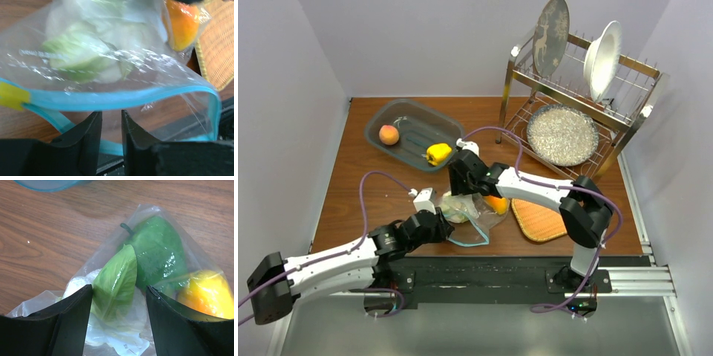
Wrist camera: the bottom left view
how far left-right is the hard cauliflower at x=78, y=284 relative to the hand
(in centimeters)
4.4 cm to the left.

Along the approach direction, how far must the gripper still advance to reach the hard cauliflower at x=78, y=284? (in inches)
~0.3 in.

